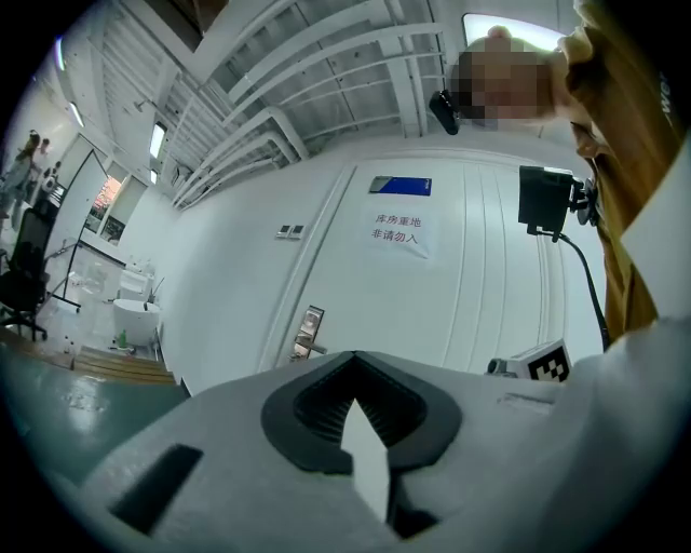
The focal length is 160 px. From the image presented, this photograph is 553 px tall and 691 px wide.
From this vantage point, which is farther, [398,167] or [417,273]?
[398,167]

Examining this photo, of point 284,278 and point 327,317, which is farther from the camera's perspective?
point 284,278

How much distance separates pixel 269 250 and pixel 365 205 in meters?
0.60

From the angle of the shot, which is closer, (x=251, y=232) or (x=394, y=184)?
(x=394, y=184)

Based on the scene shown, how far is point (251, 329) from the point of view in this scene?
0.74 m

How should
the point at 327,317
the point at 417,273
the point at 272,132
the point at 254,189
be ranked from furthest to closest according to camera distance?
the point at 254,189 > the point at 272,132 > the point at 327,317 > the point at 417,273

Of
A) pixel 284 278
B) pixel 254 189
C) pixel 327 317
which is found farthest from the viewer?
pixel 254 189

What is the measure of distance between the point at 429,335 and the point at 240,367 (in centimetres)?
88.7

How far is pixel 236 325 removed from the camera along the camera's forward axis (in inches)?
31.12

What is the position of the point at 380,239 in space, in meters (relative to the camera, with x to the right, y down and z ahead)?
(0.128, -0.143, 0.628)

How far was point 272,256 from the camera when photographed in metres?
0.87

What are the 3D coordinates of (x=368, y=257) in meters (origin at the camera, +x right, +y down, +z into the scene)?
(0.079, -0.069, 0.621)

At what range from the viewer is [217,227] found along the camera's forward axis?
1403 millimetres

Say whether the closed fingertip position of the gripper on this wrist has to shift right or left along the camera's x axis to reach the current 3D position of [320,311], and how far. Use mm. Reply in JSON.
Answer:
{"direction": "left", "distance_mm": 114}

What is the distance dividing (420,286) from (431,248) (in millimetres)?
148

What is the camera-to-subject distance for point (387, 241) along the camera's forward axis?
616mm

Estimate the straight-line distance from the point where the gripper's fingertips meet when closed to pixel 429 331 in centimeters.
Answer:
44.6

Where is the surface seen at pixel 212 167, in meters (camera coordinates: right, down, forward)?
(-1.820, -1.443, 1.566)

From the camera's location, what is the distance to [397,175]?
0.72 metres

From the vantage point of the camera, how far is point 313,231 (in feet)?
2.57

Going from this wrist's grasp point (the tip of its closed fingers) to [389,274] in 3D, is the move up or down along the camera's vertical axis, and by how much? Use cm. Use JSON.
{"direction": "up", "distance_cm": 5.5}

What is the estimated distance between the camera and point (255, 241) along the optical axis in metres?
0.99

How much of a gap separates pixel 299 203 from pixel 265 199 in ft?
1.52

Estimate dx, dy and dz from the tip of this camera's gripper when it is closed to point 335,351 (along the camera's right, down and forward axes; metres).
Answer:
(-0.053, 0.215, 0.432)

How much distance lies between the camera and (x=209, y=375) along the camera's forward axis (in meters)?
0.76

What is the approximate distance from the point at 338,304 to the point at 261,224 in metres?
0.86

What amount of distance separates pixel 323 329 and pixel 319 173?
3.305 feet
